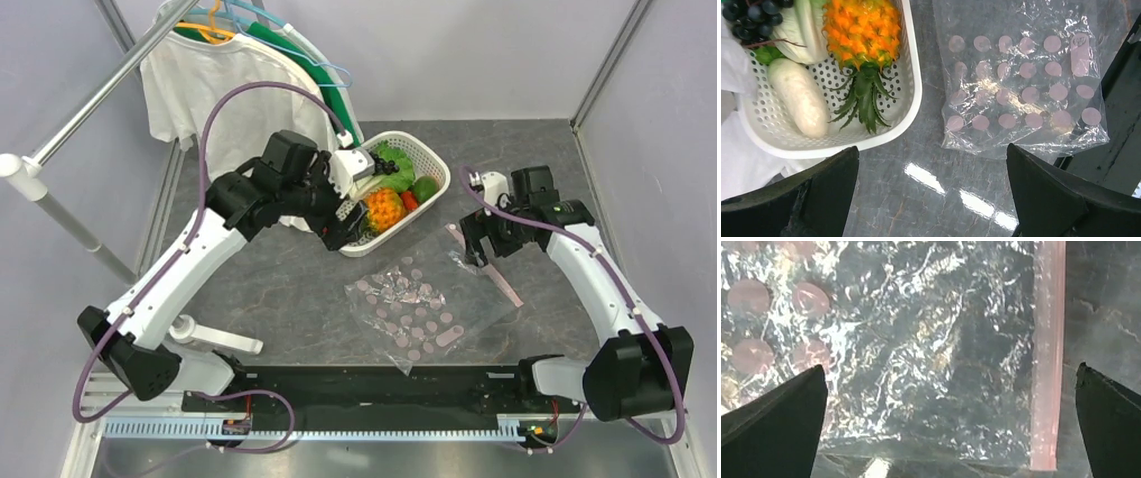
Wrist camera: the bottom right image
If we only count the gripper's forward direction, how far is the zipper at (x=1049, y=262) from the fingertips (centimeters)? About 11.5 centimeters along the axis.
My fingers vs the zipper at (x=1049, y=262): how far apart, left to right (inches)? From here, 2.3 inches to the right.
